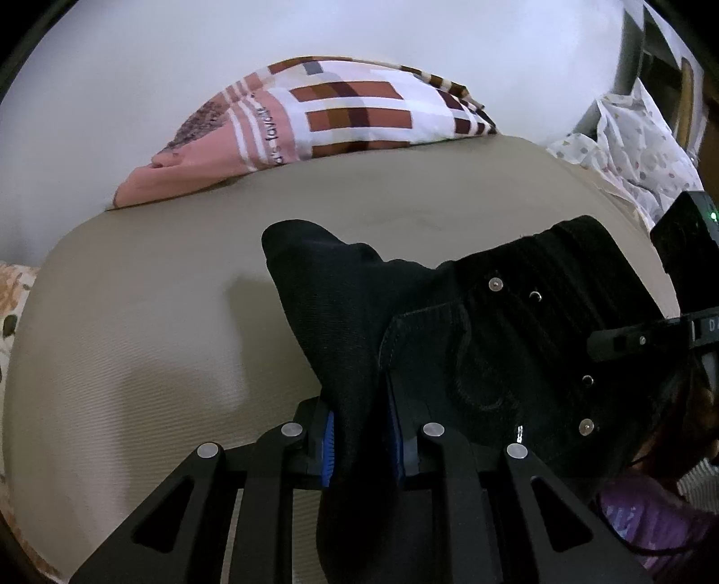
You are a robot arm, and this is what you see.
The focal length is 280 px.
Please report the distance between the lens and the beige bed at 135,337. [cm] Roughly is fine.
20
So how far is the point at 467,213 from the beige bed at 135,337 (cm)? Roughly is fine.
39
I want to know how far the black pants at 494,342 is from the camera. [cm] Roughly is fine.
14
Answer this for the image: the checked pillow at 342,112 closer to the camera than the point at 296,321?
No.
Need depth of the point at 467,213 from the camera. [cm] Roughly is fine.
31
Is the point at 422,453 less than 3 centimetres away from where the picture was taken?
No.
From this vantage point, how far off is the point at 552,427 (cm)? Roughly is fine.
11
